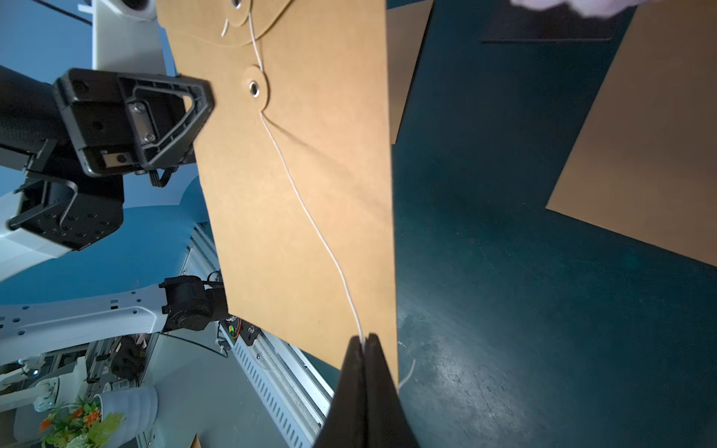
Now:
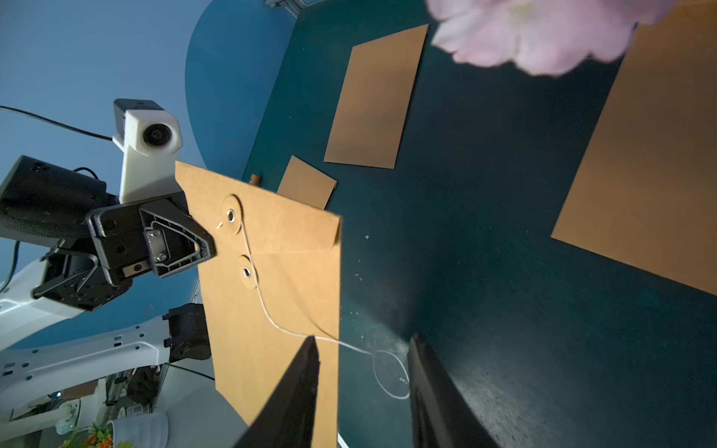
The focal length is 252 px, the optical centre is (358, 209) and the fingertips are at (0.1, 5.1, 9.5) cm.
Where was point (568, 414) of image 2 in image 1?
[553, 365]
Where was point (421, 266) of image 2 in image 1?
[421, 237]
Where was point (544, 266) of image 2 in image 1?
[537, 234]
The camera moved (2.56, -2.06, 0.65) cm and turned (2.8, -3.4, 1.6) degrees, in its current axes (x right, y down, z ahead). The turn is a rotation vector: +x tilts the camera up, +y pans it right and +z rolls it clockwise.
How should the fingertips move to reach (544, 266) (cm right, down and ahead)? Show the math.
Same point in image 1: (537, 234)
Lens distortion: small, but non-square pixels can throw off triangulation
Depth ≈ 26.4 cm
Right of the camera ≈ 19.5 cm
Down from the camera ≈ 5.6 cm
From the fingertips = (right, down, depth) - fingertips = (19.5, 5.6, 26.4) - (0.1, 5.1, 9.5) = (19.4, 0.5, 16.9) cm
Between the fingers? no
